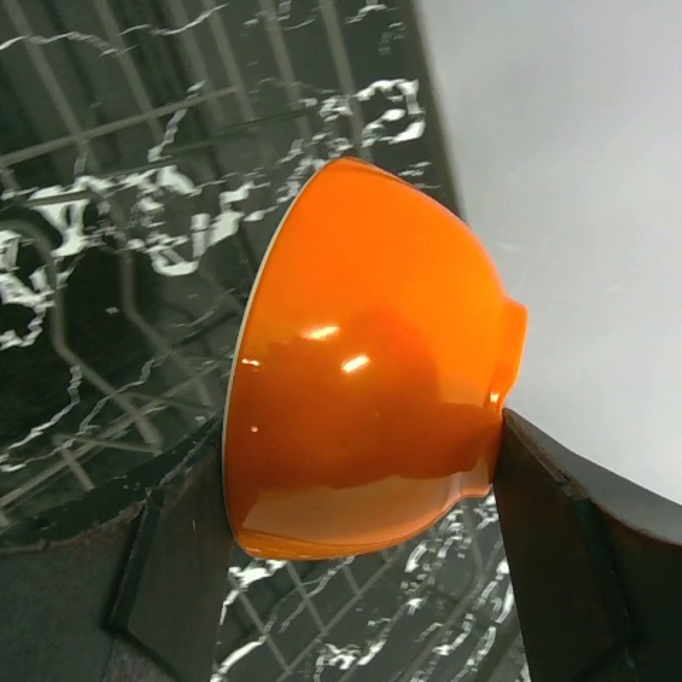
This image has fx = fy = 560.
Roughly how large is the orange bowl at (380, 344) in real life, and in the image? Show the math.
True span ≈ 8.7 cm
Edges: (329, 557), (418, 191)
Span in the image = √((418 − 329)² + (557 − 191)²) = 377 px
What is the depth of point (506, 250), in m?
0.399
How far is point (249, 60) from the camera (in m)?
0.276
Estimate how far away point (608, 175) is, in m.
0.321
